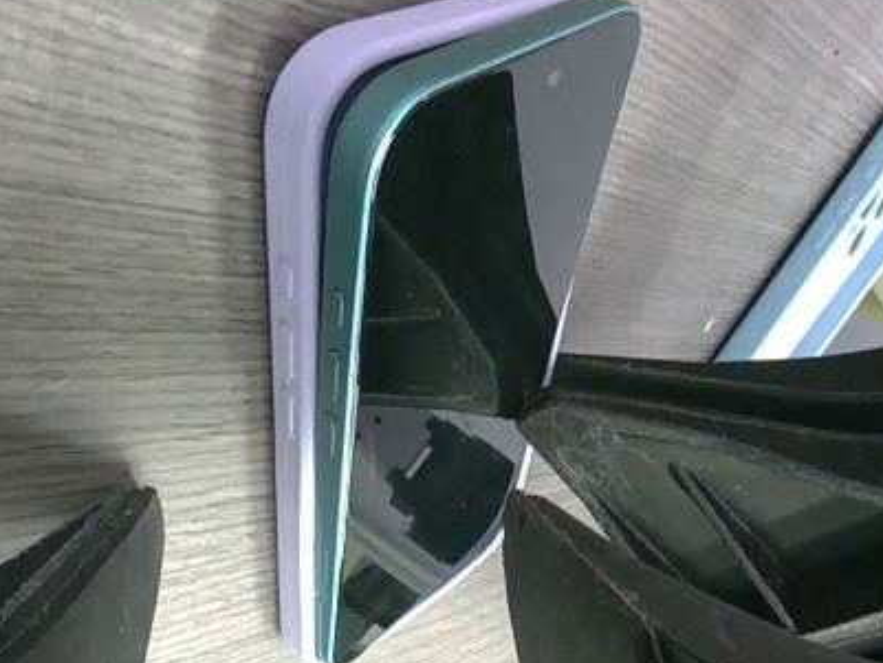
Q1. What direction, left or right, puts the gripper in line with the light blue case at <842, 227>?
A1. Right for the light blue case at <842, 227>.

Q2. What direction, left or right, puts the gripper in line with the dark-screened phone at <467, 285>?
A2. Right for the dark-screened phone at <467, 285>.

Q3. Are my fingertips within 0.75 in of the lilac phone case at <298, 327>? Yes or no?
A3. No

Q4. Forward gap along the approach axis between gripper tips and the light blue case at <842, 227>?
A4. Something like 16.8 cm.

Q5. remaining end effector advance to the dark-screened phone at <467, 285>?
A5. Around 2.9 cm forward.

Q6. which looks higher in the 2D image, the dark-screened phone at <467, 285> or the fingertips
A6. The dark-screened phone at <467, 285> is higher in the 2D image.

